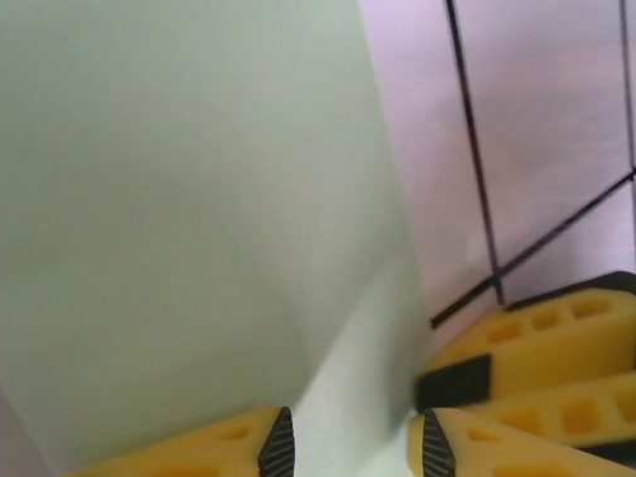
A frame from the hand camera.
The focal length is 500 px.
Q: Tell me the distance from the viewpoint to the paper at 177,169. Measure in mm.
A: 94mm.
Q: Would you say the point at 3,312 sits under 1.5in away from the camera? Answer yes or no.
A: No.
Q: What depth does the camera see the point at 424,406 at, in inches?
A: 5.4in.
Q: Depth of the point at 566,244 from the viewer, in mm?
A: It's roughly 179mm from the lens.
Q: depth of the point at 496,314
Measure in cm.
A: 15.2cm from the camera.
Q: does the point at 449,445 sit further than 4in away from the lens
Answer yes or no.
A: No.
